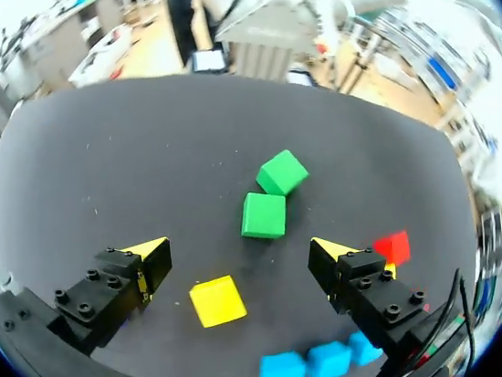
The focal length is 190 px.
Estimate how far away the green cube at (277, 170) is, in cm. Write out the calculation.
Physical size ≈ 3.0 cm
Edge pixels: (268, 160), (292, 188)
Size in the image = √((292 - 268)² + (188 - 160)²) = 37 px
Distance from the camera = focal length × physical size / size in the image = 190 × 3.0 / 37 = 15.4 cm
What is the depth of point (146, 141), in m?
0.18
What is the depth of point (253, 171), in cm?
18.7
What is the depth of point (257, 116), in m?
0.22
